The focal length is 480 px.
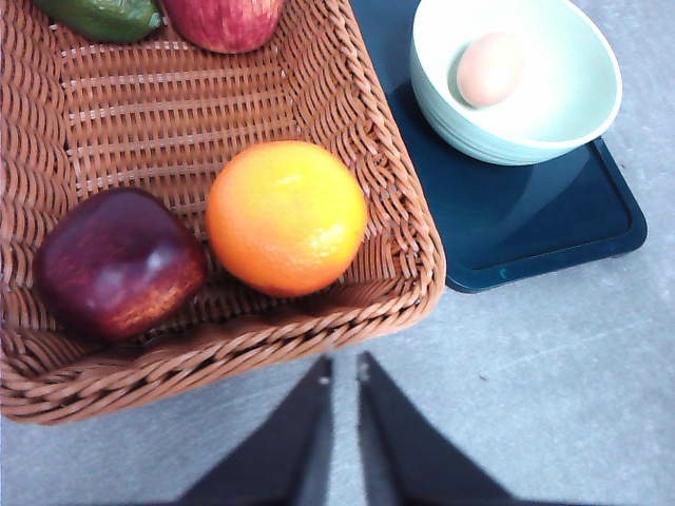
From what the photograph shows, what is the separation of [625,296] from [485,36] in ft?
0.674

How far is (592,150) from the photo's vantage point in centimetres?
36.0

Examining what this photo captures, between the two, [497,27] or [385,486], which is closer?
[385,486]

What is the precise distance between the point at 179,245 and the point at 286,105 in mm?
141

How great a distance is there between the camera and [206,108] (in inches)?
11.39

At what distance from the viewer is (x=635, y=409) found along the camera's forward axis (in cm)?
29.2

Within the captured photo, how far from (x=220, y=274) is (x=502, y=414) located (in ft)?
0.574

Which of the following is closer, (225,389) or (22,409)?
(22,409)

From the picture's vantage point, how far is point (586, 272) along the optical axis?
32.2cm

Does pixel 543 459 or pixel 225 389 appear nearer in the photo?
pixel 225 389

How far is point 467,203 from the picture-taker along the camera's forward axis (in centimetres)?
31.7

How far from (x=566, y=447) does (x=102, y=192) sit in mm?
274

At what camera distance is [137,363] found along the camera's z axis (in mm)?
187

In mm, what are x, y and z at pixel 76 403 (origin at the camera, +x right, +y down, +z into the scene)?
(-96, 53, 169)

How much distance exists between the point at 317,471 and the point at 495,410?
0.684 feet

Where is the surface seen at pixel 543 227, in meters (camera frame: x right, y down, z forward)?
(0.129, -0.017, 0.323)

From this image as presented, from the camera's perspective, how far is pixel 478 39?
0.344 meters

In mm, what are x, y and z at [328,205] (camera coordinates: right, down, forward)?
(-10, -21, 213)

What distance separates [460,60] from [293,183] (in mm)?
202

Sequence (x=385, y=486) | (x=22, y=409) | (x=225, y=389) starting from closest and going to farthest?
(x=385, y=486)
(x=22, y=409)
(x=225, y=389)

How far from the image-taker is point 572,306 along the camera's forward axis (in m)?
0.310

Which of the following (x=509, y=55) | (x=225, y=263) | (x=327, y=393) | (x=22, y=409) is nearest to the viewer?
(x=327, y=393)

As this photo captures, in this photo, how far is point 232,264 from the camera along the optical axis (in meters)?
0.218
